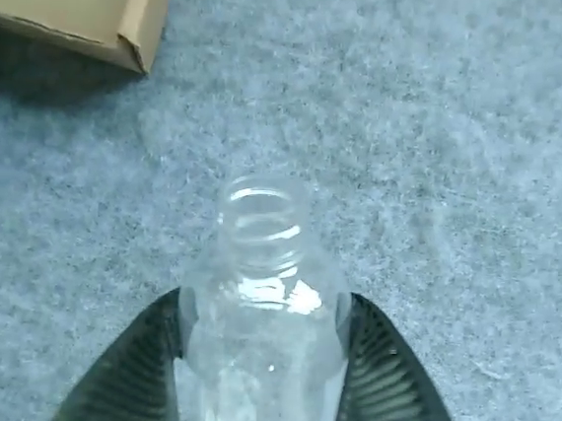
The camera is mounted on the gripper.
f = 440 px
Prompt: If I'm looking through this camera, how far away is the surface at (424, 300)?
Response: 7.9 inches

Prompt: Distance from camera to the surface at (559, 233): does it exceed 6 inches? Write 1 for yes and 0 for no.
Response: 1

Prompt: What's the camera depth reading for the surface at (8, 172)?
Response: 6.9 inches

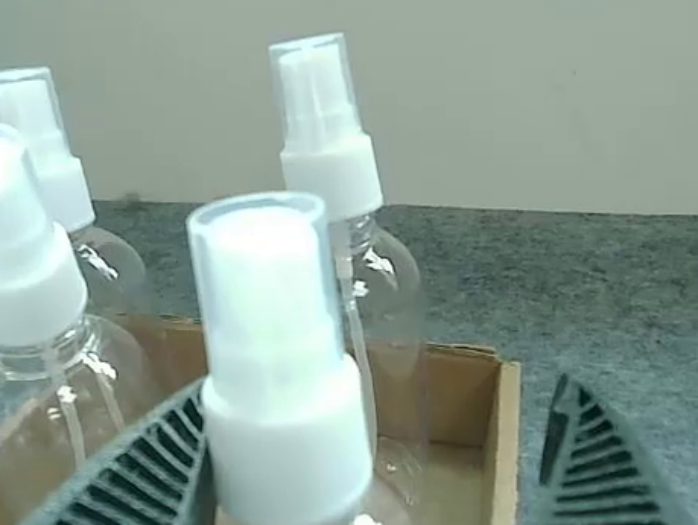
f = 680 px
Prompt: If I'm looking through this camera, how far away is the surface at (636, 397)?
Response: 10.0 inches

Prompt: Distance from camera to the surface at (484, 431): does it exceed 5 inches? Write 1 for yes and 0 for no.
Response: 1

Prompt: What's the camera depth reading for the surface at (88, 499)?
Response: 3.5 inches

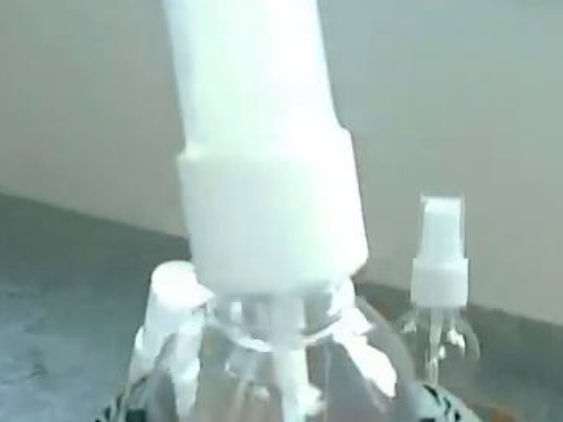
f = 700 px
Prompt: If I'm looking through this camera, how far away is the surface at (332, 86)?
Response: 18.9 inches

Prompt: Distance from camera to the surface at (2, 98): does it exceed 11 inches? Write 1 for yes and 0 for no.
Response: 1

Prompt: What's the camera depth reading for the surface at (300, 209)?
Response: 3.5 inches

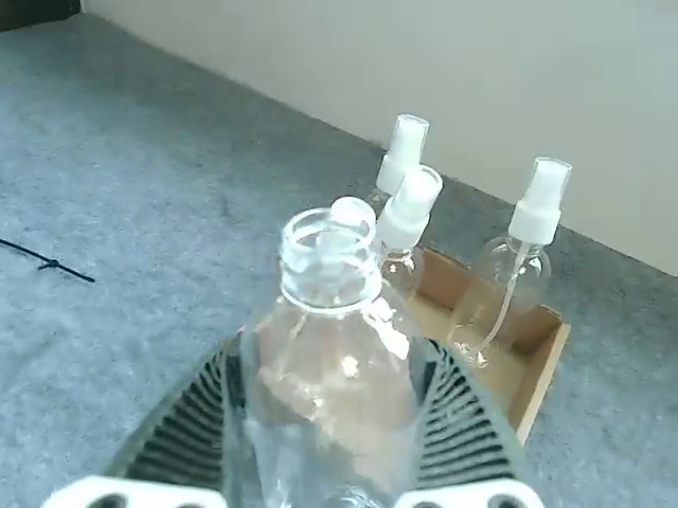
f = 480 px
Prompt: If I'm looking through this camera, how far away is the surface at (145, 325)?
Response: 11.8 inches

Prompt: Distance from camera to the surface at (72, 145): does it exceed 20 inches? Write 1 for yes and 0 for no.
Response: 0

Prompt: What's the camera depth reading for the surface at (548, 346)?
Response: 11.7 inches

